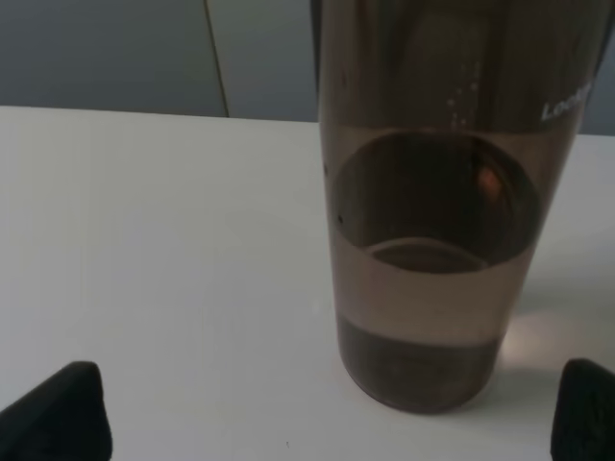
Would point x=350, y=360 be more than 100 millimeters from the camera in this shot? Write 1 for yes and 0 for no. 1
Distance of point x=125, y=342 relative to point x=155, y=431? 51 millimeters.
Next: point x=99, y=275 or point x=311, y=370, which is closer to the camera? Point x=311, y=370.
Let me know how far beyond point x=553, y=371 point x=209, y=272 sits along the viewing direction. 54 millimeters.
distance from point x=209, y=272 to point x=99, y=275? 59 millimeters.
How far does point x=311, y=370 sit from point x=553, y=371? 104 millimeters.
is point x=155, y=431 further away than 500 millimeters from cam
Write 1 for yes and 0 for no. 0
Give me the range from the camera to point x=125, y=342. 280 millimeters.
